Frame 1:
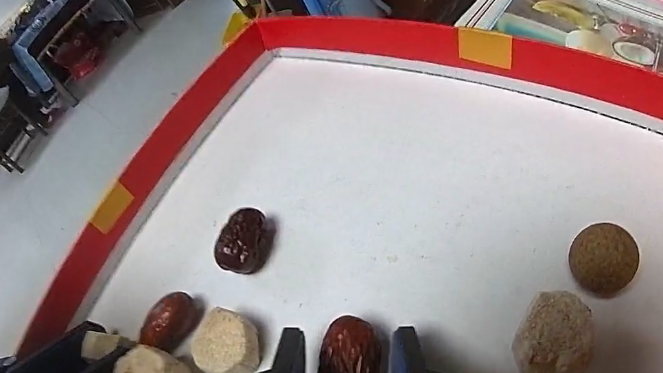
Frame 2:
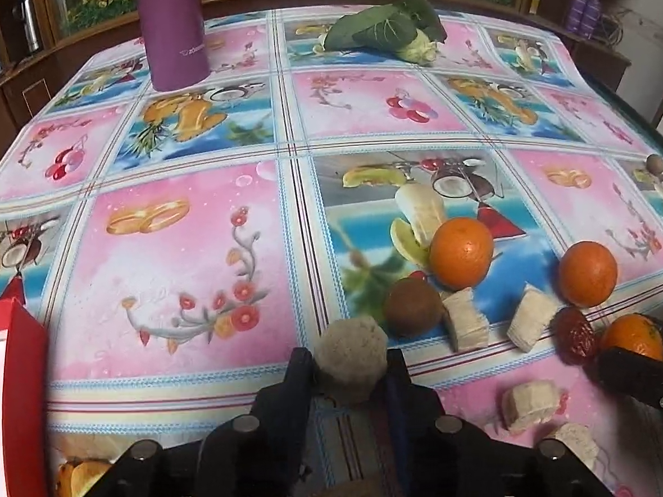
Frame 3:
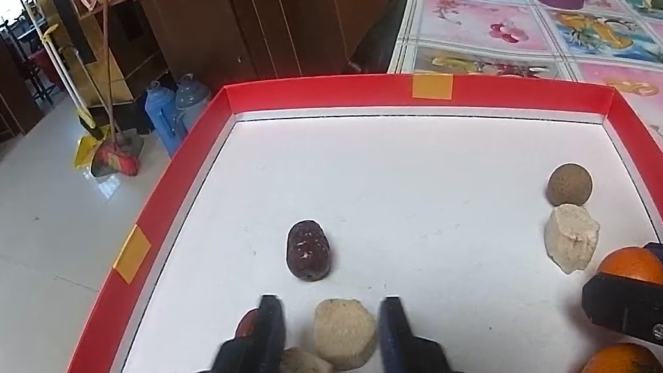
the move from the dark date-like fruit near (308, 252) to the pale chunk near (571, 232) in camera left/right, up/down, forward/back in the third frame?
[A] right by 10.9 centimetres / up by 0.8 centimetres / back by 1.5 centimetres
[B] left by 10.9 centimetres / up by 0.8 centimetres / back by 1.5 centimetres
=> [A]
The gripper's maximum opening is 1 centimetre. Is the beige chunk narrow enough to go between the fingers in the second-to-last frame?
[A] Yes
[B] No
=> [B]
